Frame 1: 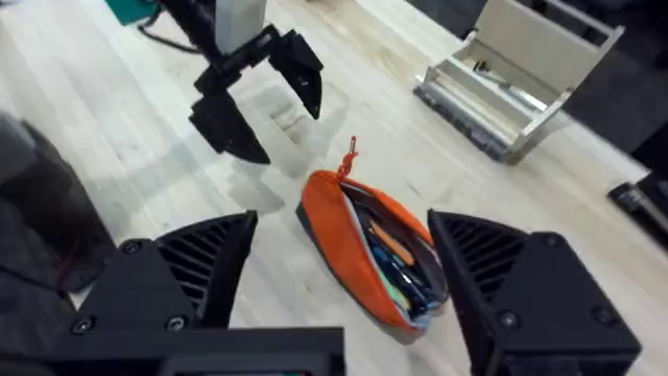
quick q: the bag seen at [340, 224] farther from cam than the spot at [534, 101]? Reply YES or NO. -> NO
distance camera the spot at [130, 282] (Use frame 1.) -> ~4.8 in
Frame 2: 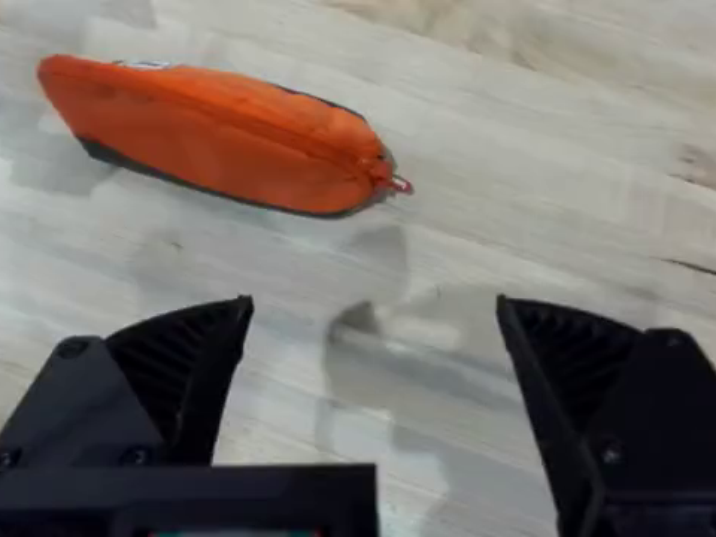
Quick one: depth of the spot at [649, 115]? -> ~15.6 in
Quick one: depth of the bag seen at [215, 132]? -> ~13.2 in
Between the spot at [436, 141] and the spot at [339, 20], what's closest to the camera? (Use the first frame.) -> The spot at [436, 141]
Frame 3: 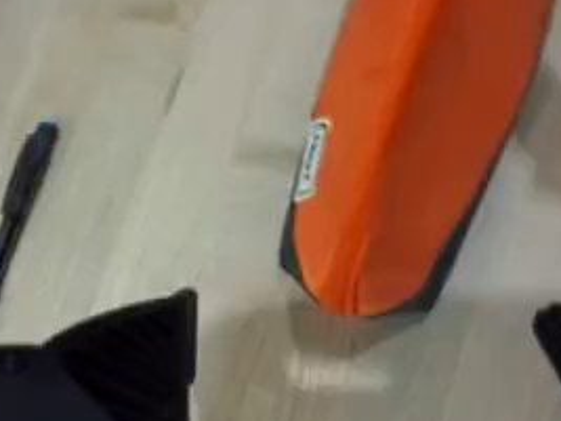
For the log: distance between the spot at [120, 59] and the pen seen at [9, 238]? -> ~4.6 in
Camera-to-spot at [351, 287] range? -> ~12.6 in
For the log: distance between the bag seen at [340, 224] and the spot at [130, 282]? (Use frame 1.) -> ~13.7 in
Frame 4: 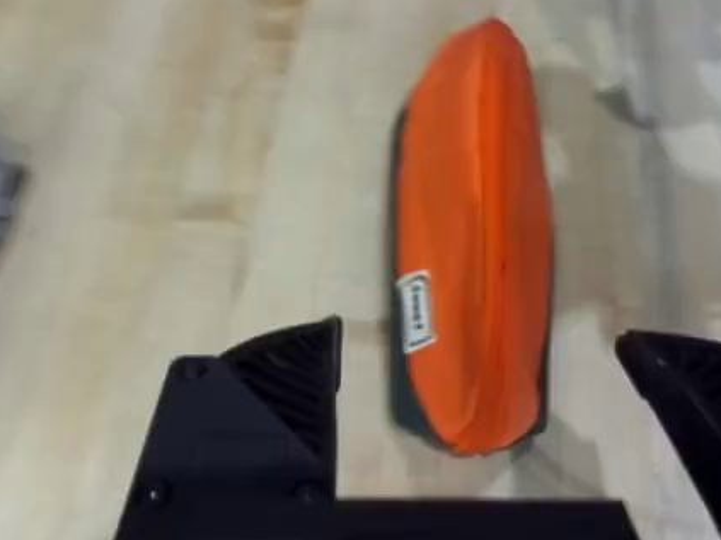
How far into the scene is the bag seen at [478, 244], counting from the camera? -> ~10.2 in
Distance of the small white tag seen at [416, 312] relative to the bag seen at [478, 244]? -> ~1.9 in
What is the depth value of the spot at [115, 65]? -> ~15.4 in
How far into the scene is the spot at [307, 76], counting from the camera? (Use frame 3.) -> ~16.1 in
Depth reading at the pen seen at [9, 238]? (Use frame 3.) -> ~15.9 in
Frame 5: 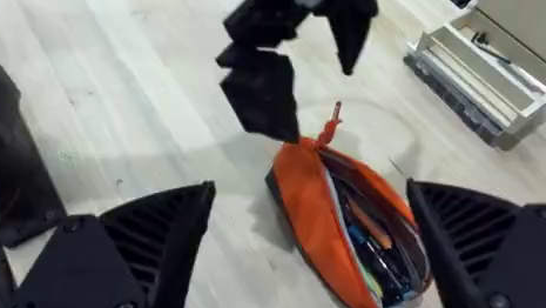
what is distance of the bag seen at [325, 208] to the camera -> ~18.0 in
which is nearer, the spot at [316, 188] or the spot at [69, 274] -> The spot at [69, 274]
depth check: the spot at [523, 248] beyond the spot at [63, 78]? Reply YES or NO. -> NO
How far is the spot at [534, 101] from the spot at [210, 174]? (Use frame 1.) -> ~20.3 in
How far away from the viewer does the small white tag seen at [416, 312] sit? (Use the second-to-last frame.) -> ~11.3 in
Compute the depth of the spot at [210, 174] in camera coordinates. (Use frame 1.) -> ~22.6 in
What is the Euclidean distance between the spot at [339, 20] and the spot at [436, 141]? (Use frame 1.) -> ~13.4 in
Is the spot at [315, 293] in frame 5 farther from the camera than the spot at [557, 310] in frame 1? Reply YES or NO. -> YES
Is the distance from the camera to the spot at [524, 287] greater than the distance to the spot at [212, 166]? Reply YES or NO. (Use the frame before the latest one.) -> NO
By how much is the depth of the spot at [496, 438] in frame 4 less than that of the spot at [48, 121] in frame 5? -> 12.6 in
